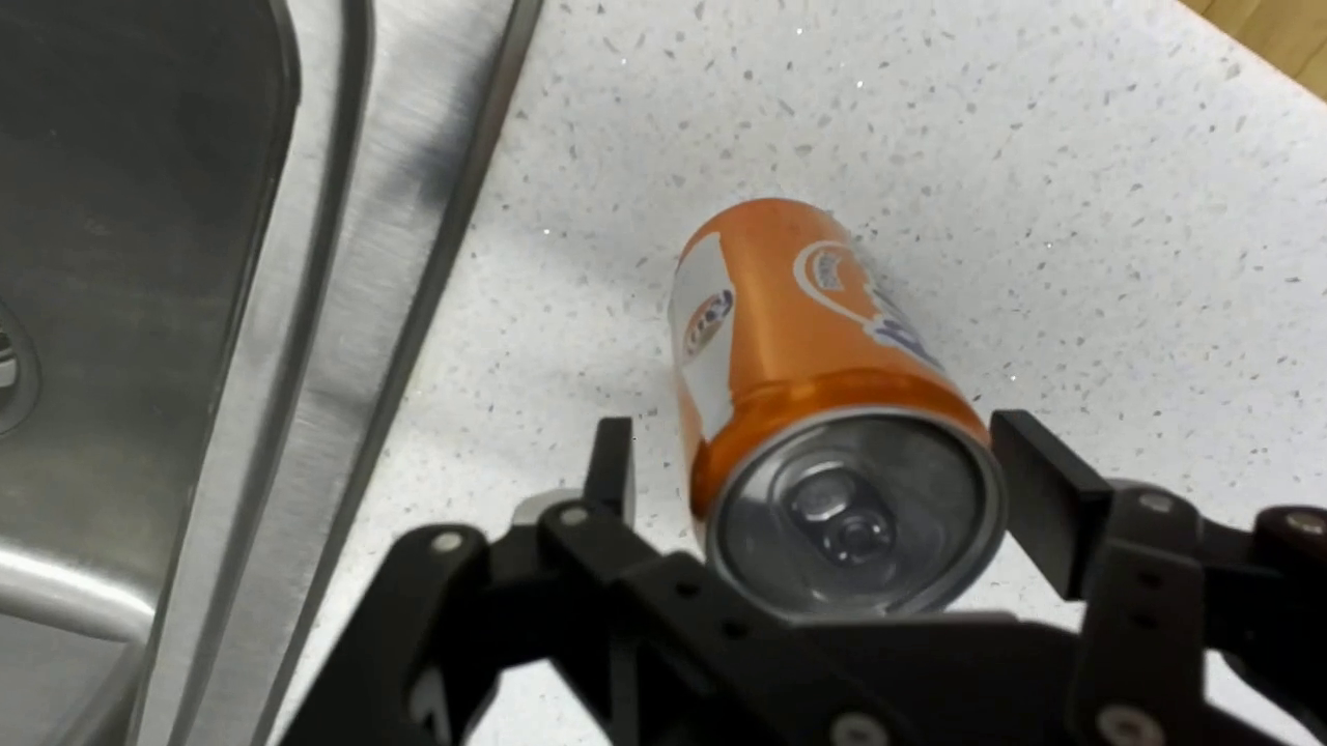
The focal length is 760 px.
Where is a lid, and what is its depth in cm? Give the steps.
Position in the image: (858, 521)
Edges: (714, 516), (1005, 516)
Size in the image = 1005 - 714 = 291 px
Real size ~ 5.6 cm
Distance = focal length * real size / size in the image = 760 * 5.6 / 291 = 14.6 cm
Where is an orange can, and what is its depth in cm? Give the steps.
Position in the image: (836, 438)
Edges: (682, 423), (959, 392)
Size in the image = sqrt((959 - 682)**2 + (423 - 392)**2) = 279 px
Real size ~ 5.2 cm
Distance = focal length * real size / size in the image = 760 * 5.2 / 279 = 14.2 cm
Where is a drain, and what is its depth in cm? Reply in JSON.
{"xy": [21, 376], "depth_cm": 38.5}
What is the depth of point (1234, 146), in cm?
20.5
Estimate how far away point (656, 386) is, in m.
0.238
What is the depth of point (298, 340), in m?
0.225
